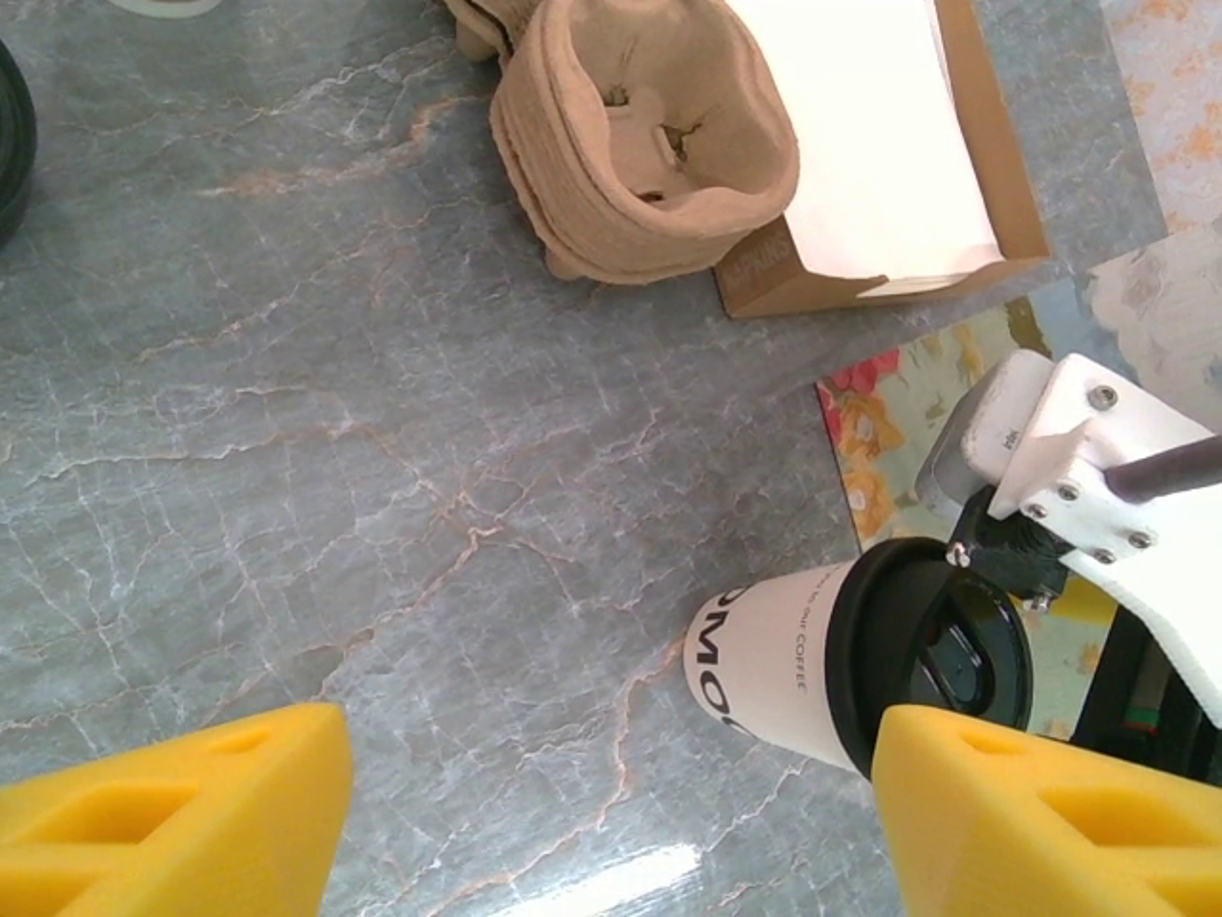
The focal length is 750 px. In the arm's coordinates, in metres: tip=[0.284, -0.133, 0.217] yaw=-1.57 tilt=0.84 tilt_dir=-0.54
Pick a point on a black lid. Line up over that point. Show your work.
Black lid: at (923, 631)
Where the gripper would land: (331, 681)
Offset right in the image ≈ 0.154 m
Offset up in the image ≈ 0.015 m
Image right, in the arm's axes = (cos(yaw), sin(yaw)) = (cos(-1.57), sin(-1.57)) = (0.001, -1.000)
Image up, in the arm's axes = (-sin(yaw), cos(yaw)) = (1.000, 0.001)
Move = offset right × image right + offset up × image up = 0.154 × (0.001, -1.000) + 0.015 × (1.000, 0.001) = (0.015, -0.154) m
New position = tip + move = (0.284, -0.133) + (0.015, -0.154) = (0.299, -0.287) m
Distance to move = √(0.015² + (-0.154)²) = 0.155 m
Already lined up (within 0.02 m)? 0.155 ≥ 0.02, so no
